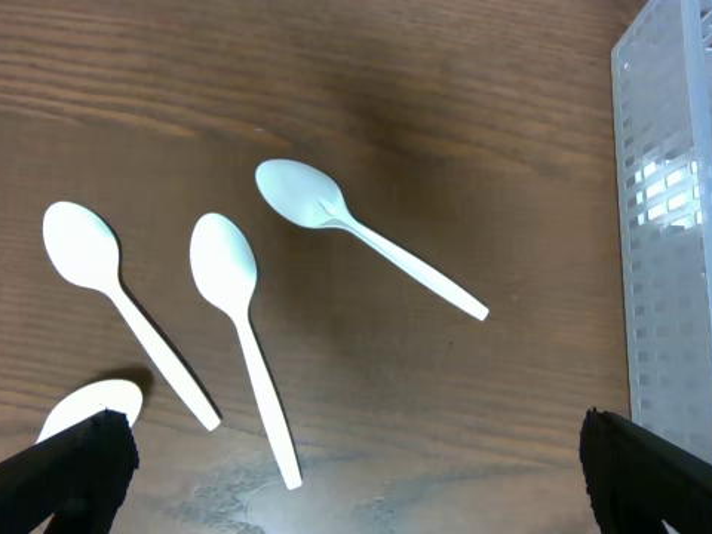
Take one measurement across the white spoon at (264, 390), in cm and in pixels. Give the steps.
True size ≈ 16.8 cm
Edges: (206, 216), (297, 488)
Size in pixels = √((297 - 206)² + (488 - 216)²) = 287 px
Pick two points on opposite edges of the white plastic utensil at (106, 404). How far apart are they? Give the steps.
True size ≈ 5.4 cm
Edges: (48, 415), (141, 399)
Size in pixels = √((141 - 48)² + (415 - 399)²) = 94 px
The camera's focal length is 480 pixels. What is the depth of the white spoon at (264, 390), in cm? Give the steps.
Depth = focal length × true size / size in pixels = 480 × 16.8 / 287 = 28.1 cm
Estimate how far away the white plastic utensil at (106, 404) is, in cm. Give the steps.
Depth = focal length × true size / size in pixels = 480 × 5.4 / 94 = 27.6 cm
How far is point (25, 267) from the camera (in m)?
0.29
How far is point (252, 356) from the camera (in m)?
0.28
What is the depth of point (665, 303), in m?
0.25
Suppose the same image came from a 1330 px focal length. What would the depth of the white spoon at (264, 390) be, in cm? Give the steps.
Depth = focal length × true size / size in pixels = 1330 × 16.8 / 287 = 77.9 cm
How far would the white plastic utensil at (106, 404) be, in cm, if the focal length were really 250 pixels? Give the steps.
Depth = focal length × true size / size in pixels = 250 × 5.4 / 94 = 14.4 cm
